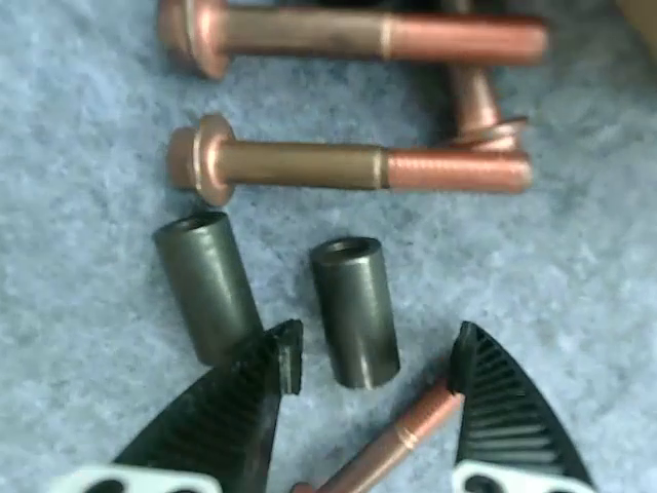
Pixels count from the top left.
[request] To pick up the dark sleeve, how wide is it across?
[reply] 1.7 cm
[request] In the real world, how long is the dark sleeve?
[reply] 3.8 cm
[request] Looking at this photo, what's the depth of the bench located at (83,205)?
[reply] 11.6 cm
[request] In the actual world, the bench is how far from the dark sleeve located at (356,311)?
[reply] 7.3 cm
